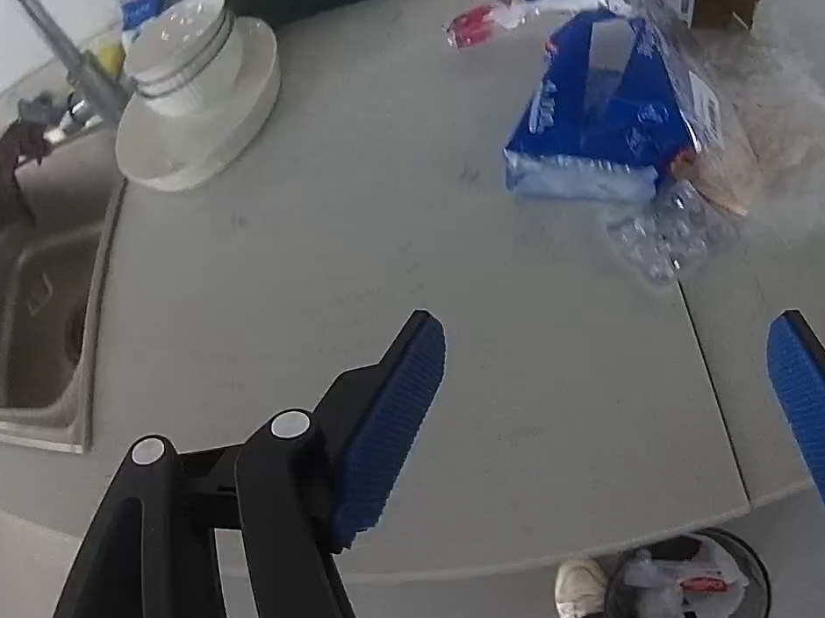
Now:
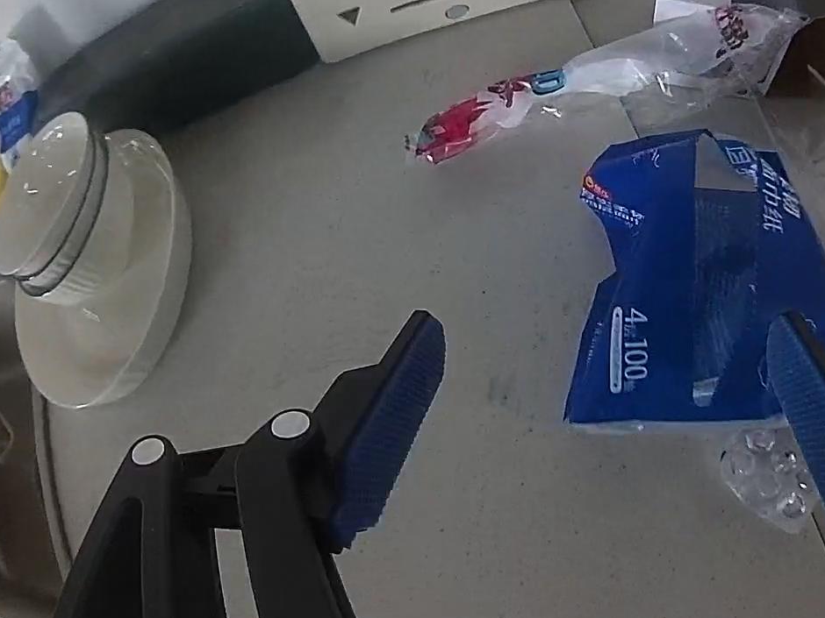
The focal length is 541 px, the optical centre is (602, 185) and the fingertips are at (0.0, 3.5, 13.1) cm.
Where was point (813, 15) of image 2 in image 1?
out of view
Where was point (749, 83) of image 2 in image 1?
[675, 11]
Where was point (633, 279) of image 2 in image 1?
[552, 69]
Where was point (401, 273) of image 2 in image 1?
[422, 110]
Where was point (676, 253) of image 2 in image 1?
[577, 59]
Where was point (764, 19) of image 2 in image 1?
out of view
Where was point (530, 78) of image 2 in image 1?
out of view
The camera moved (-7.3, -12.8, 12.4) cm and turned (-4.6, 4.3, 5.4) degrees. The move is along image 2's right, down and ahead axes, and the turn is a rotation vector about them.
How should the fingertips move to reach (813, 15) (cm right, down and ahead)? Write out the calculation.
Same point in image 1: out of view, so can't triangulate
Depth by eye ≈ 26.4 cm
Right of the camera ≈ 11.3 cm
Down from the camera ≈ -9.1 cm
Offset = (right, down, depth) - fingertips = (11.3, -9.1, 26.4) - (0.0, 3.5, 13.1) = (11.3, -12.6, 13.3) cm
Would closing now pinch that exact spot? no
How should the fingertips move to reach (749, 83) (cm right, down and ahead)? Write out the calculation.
Same point in image 1: (675, 11)
Lens distortion: small
Without the rotation = (675, 11) rotated by (4.6, -4.3, -5.4) degrees = (616, -41)
Shift in x = 616 - 749 = -133 px
Pixels from centre = 616 - 602 = 14 px
Depth = (focal length × move right - pixels from centre × move ahead) / shift = (541 × (-7.3) - 14 × 12.4) / (-133) = (-3949.3 - 173.6) / (-133) = -4122.9 / (-133) = 31.0 cm
Right of the camera ≈ 8.7 cm
Down from the camera ≈ -6.1 cm
Offset = (right, down, depth) - fingertips = (8.7, -6.1, 31.0) - (0.0, 3.5, 13.1) = (8.7, -9.6, 17.9) cm
Would closing now pinch that exact spot? no
